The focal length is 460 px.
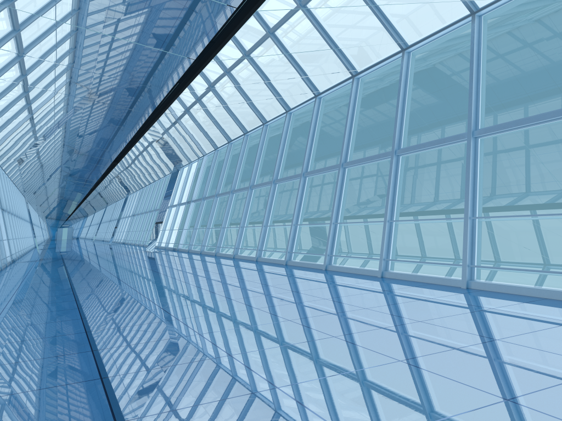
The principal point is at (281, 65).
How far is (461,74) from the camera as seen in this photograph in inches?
2106

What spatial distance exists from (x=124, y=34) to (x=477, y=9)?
5.98 m

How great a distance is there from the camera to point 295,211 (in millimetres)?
12228

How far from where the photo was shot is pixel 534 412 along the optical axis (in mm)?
2472

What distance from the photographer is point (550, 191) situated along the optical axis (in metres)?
51.3

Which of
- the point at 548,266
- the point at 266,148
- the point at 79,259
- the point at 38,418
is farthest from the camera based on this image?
the point at 548,266

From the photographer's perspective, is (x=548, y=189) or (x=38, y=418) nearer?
(x=38, y=418)

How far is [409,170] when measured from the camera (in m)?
45.5

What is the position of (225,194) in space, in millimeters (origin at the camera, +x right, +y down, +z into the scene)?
(-2194, 5138, 18486)

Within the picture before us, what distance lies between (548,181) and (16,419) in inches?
2324

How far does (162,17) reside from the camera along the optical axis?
619cm

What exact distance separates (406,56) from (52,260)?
57.9 feet

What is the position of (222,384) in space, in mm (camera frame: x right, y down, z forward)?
(-400, 2184, 3181)

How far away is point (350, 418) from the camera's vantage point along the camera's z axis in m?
2.53

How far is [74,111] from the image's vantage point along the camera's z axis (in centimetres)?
1142

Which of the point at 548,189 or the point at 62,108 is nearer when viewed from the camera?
the point at 62,108

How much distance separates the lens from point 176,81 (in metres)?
8.49

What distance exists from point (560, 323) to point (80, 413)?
4114 millimetres

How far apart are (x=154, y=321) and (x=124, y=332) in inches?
21.9

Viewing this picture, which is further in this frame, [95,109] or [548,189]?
[548,189]

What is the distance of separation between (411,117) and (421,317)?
4542cm

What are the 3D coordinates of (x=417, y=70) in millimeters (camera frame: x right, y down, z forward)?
(15219, 569, 51645)

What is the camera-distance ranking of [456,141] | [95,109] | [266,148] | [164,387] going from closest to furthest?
[164,387] → [456,141] → [95,109] → [266,148]
